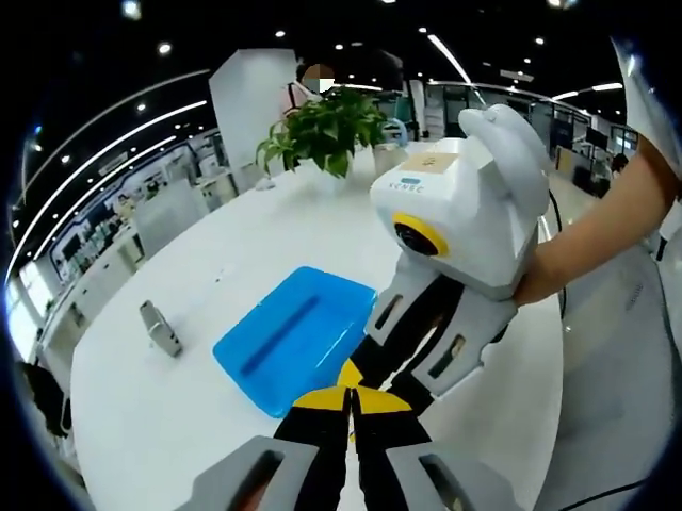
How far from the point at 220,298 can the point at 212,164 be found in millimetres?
3281

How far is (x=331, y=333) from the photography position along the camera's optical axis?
27.4cm

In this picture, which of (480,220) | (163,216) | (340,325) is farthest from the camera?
(163,216)

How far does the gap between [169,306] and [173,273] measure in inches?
6.63

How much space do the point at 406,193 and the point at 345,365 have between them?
0.117 meters

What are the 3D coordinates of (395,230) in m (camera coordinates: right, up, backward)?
(0.019, 0.020, -0.097)

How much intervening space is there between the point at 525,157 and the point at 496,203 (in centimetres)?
2.4

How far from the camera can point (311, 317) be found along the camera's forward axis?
29.8cm

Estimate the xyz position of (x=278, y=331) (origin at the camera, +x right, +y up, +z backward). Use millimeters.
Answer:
(-98, -75, -281)

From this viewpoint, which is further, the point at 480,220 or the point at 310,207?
the point at 310,207

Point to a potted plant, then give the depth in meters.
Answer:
(325, 128), 0.470 meters

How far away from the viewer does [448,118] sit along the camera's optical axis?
12.698ft

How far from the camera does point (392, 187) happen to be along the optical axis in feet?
0.282

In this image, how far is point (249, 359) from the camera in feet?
0.820

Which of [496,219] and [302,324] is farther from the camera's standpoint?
[302,324]

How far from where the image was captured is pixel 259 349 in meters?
0.260

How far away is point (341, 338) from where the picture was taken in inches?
8.57

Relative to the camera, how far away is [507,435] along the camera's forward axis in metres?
0.135
